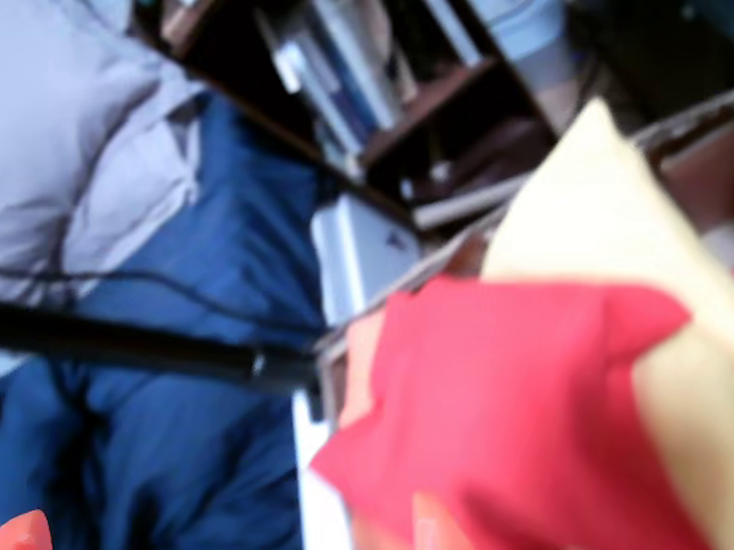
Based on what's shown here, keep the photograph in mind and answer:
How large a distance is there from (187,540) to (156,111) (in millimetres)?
847

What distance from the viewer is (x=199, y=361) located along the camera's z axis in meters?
0.29

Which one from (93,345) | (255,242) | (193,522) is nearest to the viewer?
(93,345)

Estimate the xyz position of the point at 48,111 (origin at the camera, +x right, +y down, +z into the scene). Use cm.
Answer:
(-58.3, -29.9, 86.0)

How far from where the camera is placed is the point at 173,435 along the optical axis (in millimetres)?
476

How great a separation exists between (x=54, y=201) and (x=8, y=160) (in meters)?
0.09

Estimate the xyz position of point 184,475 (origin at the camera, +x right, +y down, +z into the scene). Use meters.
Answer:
(-0.180, 0.199, 0.463)

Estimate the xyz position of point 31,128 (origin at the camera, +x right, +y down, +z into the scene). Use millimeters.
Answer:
(-597, -260, 836)

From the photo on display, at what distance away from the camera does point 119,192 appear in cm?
89.8

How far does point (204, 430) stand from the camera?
0.47 m

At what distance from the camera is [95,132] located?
35.94 inches

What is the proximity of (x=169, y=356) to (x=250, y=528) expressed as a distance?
0.854 feet

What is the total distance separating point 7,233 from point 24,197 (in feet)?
0.22

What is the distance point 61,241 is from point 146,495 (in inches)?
23.91

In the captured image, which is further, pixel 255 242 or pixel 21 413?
pixel 255 242

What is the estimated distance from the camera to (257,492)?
1.534 ft

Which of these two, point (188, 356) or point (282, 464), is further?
point (282, 464)

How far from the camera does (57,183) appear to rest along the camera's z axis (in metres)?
0.86

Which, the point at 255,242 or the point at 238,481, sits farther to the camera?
the point at 255,242

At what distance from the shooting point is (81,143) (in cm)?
89.0

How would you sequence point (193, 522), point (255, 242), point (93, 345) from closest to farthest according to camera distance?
1. point (93, 345)
2. point (193, 522)
3. point (255, 242)

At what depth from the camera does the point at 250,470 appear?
1.565 ft

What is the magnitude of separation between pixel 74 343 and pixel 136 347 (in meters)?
0.03
